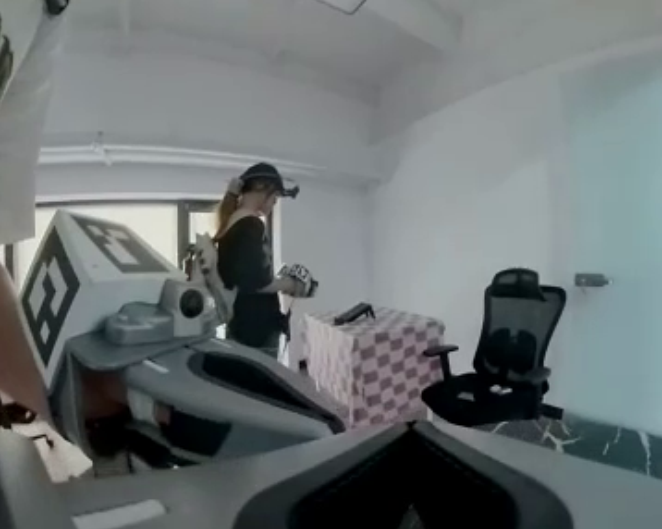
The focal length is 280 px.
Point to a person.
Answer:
[254,282]

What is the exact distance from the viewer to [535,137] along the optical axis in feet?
4.841

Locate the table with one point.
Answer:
(661,455)

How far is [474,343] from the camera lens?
6.171 feet

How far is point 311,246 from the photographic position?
3.078 meters

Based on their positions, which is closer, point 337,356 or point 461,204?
point 337,356

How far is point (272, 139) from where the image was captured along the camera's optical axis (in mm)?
2579

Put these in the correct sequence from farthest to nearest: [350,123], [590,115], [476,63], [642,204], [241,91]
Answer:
[350,123] > [241,91] > [476,63] > [590,115] > [642,204]

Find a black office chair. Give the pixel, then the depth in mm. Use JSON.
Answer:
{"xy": [502, 357], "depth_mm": 1317}

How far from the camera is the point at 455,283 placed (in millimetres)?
2076

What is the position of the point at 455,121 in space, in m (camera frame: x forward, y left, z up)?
(2.111, -1.016, 1.288)

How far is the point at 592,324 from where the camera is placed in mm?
1108

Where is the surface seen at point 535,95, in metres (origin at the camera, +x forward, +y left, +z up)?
(1.460, -1.362, 1.278)

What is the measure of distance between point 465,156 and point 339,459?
2426 mm

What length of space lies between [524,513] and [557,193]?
196.7 cm

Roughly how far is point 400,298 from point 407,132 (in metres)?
1.727

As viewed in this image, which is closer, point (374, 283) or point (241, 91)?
point (241, 91)

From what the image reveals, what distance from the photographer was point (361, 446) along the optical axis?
84 millimetres

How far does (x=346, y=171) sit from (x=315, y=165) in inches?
13.41

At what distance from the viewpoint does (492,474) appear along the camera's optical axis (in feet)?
0.163
